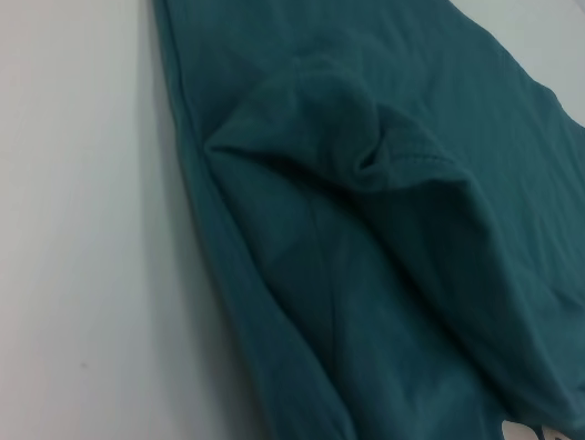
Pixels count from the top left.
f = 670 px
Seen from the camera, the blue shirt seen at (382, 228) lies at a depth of 27.0cm.
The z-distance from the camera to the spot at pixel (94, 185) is 19.2cm.
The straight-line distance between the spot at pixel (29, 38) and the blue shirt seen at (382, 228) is 14.5cm.
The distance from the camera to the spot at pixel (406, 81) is 38.7cm.
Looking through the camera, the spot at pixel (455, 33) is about 48.6cm away.
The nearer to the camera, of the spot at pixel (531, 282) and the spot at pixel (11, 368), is the spot at pixel (11, 368).
